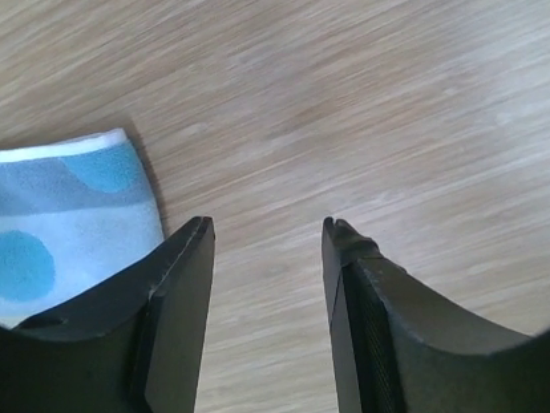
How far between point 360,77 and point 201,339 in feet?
0.50

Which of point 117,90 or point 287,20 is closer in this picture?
point 287,20

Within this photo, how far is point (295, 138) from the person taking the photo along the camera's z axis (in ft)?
0.84

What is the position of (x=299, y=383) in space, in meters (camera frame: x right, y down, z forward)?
(0.014, 0.101, 0.305)

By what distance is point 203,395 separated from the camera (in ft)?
1.05

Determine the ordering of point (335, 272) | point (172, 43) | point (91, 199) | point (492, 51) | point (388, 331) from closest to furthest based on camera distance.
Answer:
1. point (388, 331)
2. point (335, 272)
3. point (492, 51)
4. point (172, 43)
5. point (91, 199)

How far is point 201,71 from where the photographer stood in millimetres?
253

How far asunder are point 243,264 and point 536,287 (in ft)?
0.49

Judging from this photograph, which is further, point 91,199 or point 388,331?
point 91,199

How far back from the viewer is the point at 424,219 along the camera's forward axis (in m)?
0.26

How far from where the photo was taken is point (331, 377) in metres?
0.30

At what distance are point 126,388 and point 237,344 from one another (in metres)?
0.24

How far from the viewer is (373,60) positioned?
0.24 meters

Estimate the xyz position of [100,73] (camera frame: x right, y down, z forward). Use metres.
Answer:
(-0.090, -0.069, 0.264)

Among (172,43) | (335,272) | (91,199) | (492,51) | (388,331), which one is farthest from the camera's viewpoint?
(91,199)

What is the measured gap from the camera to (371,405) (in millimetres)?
85

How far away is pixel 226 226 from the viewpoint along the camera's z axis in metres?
0.28

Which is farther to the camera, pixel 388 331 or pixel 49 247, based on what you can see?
pixel 49 247

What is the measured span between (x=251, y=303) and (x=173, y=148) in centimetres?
9.6

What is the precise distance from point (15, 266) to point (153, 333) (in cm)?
24.8

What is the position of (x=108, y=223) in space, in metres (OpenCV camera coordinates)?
(-0.088, 0.009, 0.277)

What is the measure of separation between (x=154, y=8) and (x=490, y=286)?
0.22 meters

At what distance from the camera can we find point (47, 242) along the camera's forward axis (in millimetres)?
287
